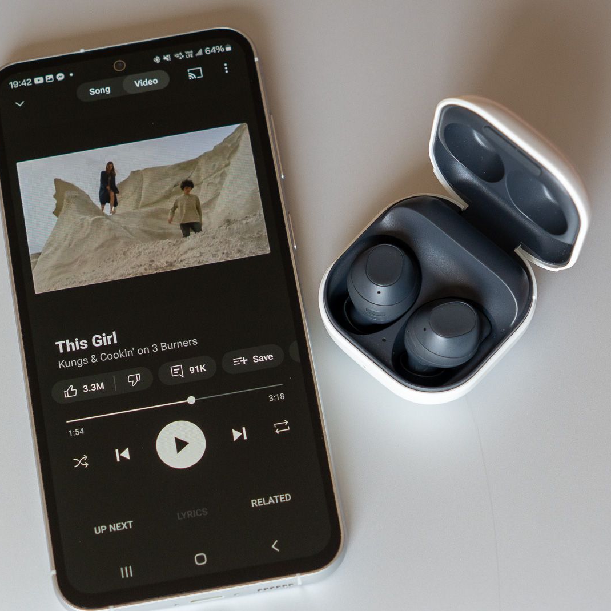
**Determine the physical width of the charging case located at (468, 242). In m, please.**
I'd say 0.041m.

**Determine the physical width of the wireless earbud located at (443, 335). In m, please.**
I'd say 0.021m.

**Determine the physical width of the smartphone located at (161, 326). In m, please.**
I'd say 0.073m.

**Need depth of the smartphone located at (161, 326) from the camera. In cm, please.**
Close to 27.5cm.

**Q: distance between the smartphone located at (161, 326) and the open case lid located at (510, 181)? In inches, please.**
Approximately 3.8in.

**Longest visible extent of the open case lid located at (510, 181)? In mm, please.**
49mm.

